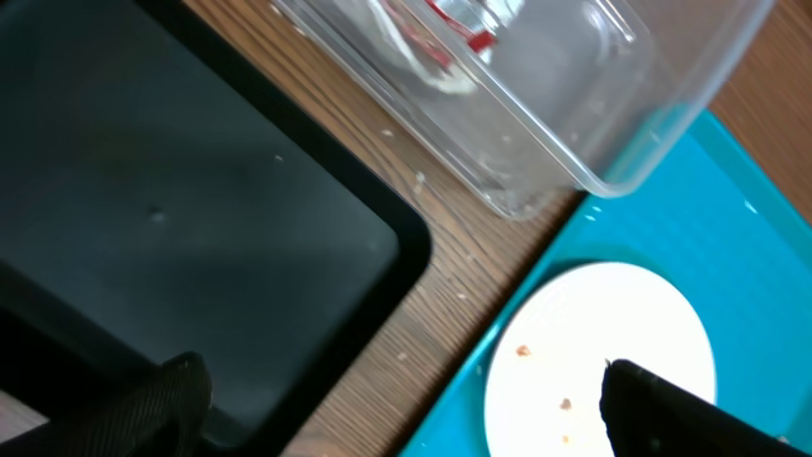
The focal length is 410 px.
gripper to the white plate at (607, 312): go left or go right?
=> right
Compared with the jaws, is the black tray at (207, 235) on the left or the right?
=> left
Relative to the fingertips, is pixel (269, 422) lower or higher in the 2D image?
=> lower
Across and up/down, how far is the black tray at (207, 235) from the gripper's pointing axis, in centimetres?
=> 11.6 centimetres to the left, 3.6 centimetres down
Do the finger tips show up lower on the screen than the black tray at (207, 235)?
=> yes
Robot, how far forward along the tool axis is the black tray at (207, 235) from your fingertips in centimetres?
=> 14.2 centimetres
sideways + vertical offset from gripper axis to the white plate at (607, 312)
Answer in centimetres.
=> 14.8 centimetres to the right, 11.6 centimetres down
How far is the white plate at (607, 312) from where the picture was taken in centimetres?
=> 30.3 centimetres
